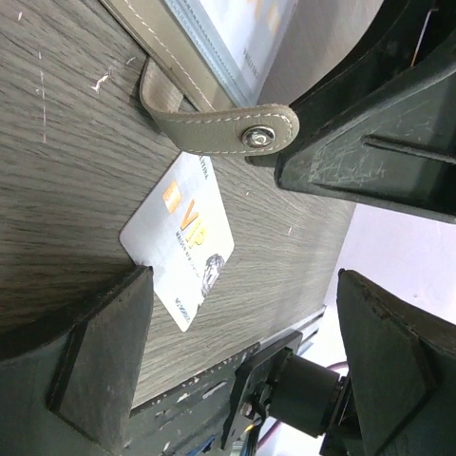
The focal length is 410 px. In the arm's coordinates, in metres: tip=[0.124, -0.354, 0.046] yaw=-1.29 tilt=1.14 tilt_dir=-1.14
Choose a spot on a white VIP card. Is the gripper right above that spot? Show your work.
White VIP card: pixel (177, 241)
Where the gripper would land: (165, 252)
Offset right in the picture ≈ 0.008 m
Offset up in the picture ≈ -0.001 m
Picture right, in the arm's axes = (cos(yaw), sin(yaw)) = (cos(-1.29), sin(-1.29)) = (0.277, -0.961)
Picture up, in the arm's axes = (-sin(yaw), cos(yaw)) = (0.961, 0.277)
Move = offset right · picture right + offset up · picture up = 0.008 · (0.277, -0.961) + (-0.001) · (0.961, 0.277) = (0.001, -0.008) m
Target = tip + move = (0.124, -0.354) + (0.001, -0.008) = (0.125, -0.362) m
Length of the move = √(0.001² + (-0.008)²) = 0.008 m
Lined up (within 0.02 m)? 0.008 < 0.02, so yes
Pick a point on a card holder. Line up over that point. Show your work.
Card holder: pixel (222, 130)
Where the gripper would land: (165, 252)
Offset right in the picture ≈ 0.005 m
Offset up in the picture ≈ 0.056 m
Picture right, in the arm's axes = (cos(yaw), sin(yaw)) = (cos(-1.29), sin(-1.29)) = (0.277, -0.961)
Picture up, in the arm's axes = (-sin(yaw), cos(yaw)) = (0.961, 0.277)
Move = offset right · picture right + offset up · picture up = 0.005 · (0.277, -0.961) + 0.056 · (0.961, 0.277) = (0.055, 0.011) m
Target = tip + move = (0.124, -0.354) + (0.055, 0.011) = (0.179, -0.343) m
Length of the move = √(0.055² + 0.011²) = 0.056 m
Already lined up (within 0.02 m)? 0.056 ≥ 0.02, so no
